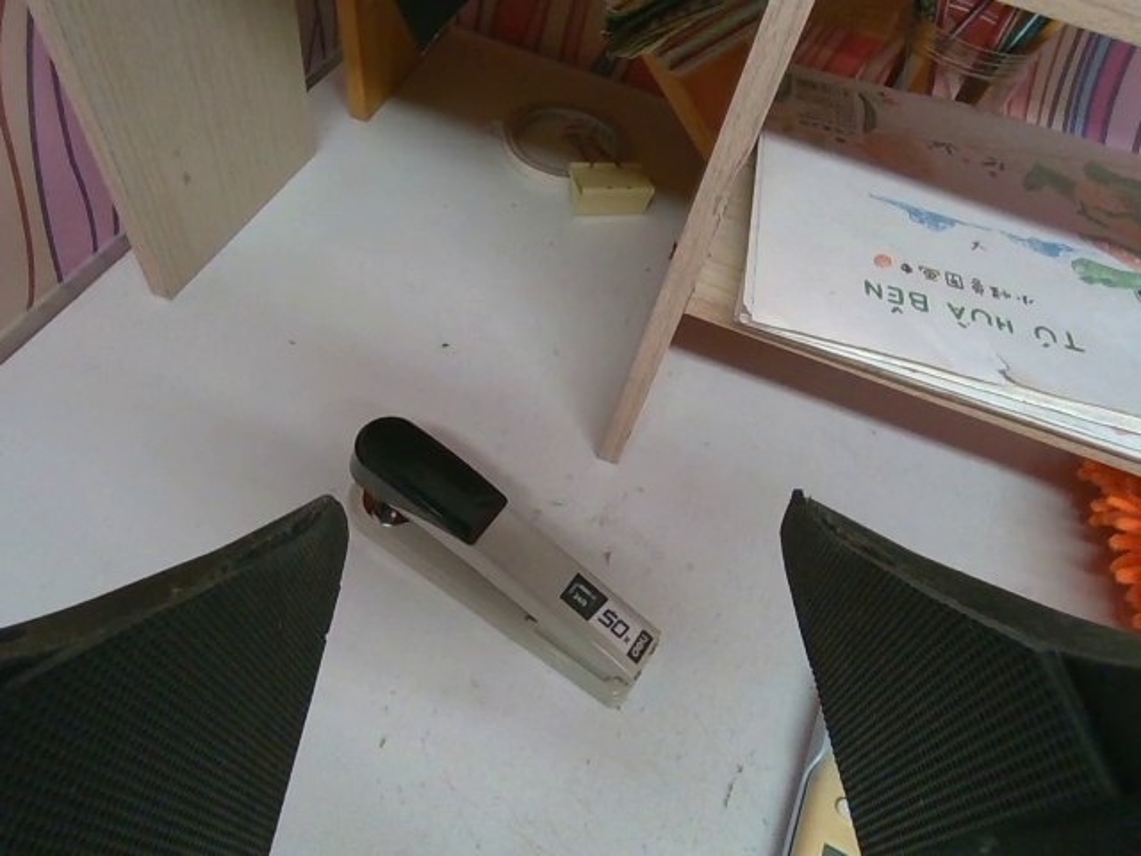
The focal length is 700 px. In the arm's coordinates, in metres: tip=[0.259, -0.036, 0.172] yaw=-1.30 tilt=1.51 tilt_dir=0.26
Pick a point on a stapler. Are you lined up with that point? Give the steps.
Stapler: pixel (421, 503)
Going straight down, the gripper lands at: (491, 712)
Offset right in the image ≈ -0.036 m
Offset up in the image ≈ 0.063 m
Image right, in the arm's axes = (cos(yaw), sin(yaw)) = (cos(-1.30), sin(-1.30)) = (0.267, -0.964)
Image up, in the arm's axes = (-sin(yaw), cos(yaw)) = (0.964, 0.267)
Move = offset right * image right + offset up * image up = -0.036 * (0.267, -0.964) + 0.063 * (0.964, 0.267) = (0.051, 0.052) m
Target = tip + move = (0.259, -0.036) + (0.051, 0.052) = (0.310, 0.016) m
Length of the move = sqrt(0.051^2 + 0.052^2) = 0.073 m
Lined up (within 0.02 m)? 0.073 >= 0.02, so no
